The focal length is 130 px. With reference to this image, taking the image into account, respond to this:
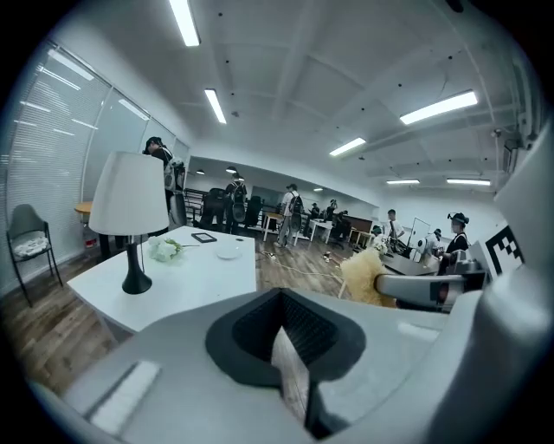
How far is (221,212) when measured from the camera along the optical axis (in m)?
2.360

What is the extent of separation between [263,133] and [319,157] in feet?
6.754

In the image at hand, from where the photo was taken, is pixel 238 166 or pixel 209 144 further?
pixel 238 166

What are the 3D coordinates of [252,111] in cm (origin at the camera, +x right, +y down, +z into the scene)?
(-70.9, -314.0, 296.7)

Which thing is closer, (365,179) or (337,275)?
(337,275)

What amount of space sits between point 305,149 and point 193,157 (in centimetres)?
374.2

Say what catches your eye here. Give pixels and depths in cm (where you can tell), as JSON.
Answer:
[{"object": "lamp", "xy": [131, 195]}, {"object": "white flower", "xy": [163, 251], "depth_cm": 39.2}]

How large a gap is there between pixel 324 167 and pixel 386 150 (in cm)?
211.8

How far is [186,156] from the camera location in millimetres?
3343

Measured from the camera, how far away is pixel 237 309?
72 mm

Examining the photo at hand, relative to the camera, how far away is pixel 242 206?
3006 mm

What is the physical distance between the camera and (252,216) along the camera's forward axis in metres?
3.629

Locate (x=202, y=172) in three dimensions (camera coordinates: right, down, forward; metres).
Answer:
(-2.575, -1.781, 3.992)

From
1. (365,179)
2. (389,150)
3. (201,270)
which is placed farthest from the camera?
(365,179)

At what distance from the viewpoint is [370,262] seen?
0.139 metres

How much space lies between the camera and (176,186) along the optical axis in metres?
1.162

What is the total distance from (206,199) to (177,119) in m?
2.545

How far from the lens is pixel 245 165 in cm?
394.1
